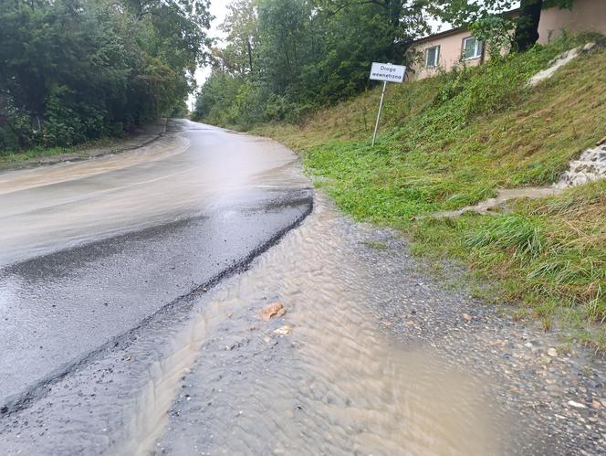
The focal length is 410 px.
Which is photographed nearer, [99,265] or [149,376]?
[149,376]

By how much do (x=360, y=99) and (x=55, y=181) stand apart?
1623cm

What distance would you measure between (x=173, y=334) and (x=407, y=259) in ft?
9.43

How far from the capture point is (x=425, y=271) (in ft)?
15.3

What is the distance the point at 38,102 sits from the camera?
53.8 ft

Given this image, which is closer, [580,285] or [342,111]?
[580,285]

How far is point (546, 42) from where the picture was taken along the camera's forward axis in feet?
55.2

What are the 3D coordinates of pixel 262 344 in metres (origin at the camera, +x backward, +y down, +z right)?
(-3.46, 0.99, -0.35)

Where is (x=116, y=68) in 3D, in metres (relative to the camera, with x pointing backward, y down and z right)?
(-19.44, -7.64, -8.93)

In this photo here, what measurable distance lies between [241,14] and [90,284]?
5289cm

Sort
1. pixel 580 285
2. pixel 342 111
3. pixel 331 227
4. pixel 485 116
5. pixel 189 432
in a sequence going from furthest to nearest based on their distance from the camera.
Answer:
1. pixel 342 111
2. pixel 485 116
3. pixel 331 227
4. pixel 580 285
5. pixel 189 432

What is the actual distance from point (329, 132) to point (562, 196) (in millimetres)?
14589

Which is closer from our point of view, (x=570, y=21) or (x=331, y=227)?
(x=331, y=227)

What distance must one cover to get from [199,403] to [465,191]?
19.4 ft

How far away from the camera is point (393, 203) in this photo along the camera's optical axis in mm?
7066

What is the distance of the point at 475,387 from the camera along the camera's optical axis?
2.94 metres

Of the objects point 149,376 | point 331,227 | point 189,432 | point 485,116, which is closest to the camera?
point 189,432

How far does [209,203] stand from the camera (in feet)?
26.5

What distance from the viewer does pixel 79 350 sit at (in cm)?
337

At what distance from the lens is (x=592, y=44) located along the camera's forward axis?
11352 mm

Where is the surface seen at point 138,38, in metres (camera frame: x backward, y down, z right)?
(-24.23, -11.27, -9.83)

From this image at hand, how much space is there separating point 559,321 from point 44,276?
5.40m

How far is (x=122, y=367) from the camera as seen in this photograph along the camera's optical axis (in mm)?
3188
